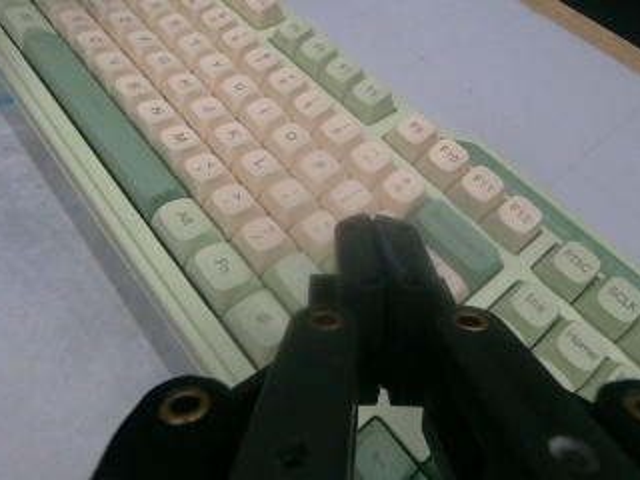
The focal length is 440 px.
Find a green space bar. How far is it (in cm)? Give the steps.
Location: (149, 185)
Endpoints: (82, 134), (116, 106)
Span in the image = sqrt((116 - 82)^2 + (134 - 106)^2) = 44 px
Physical span: about 1.7 cm
Depth = focal length * physical span / span in the image = 440 * 1.7 / 44 = 17.0 cm
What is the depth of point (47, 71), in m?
0.186
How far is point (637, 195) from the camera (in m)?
0.251
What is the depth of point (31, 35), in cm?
19.7
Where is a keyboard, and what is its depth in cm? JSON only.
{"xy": [229, 137], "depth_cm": 17.7}
